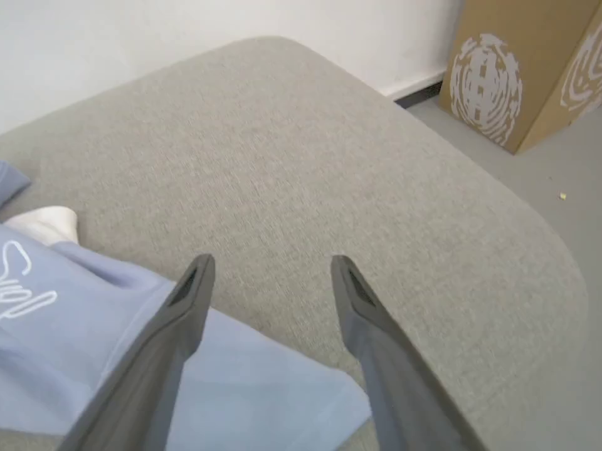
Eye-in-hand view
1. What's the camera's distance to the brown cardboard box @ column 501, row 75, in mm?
671 mm
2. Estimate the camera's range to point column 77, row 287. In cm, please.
15.7 cm
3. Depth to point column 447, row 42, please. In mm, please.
803 mm
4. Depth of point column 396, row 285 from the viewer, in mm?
197 mm
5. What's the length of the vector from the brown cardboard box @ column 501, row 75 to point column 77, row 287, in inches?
32.4 in
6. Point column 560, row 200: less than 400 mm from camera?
No
